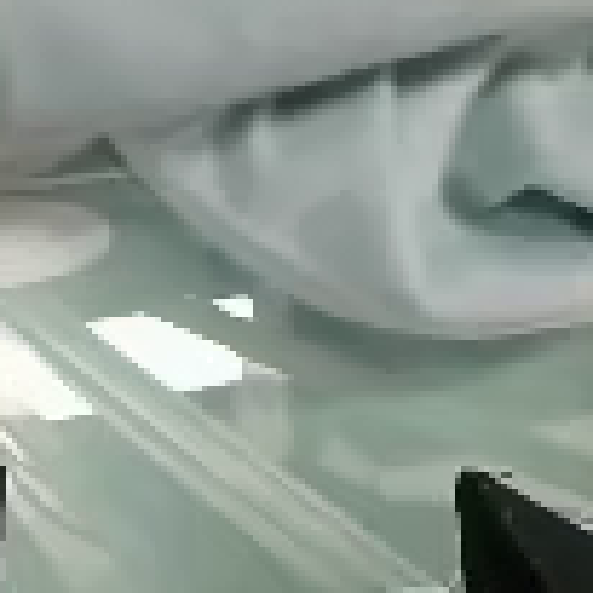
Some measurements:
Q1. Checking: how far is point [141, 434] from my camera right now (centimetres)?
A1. 22.7 centimetres

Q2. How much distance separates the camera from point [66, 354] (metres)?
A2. 0.209 metres

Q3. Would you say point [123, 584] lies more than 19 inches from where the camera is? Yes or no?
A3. no

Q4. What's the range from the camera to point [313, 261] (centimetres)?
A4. 23.7 centimetres

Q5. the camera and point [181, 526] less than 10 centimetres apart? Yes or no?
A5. no

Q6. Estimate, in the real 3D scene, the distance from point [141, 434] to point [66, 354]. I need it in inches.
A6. 1.0 inches

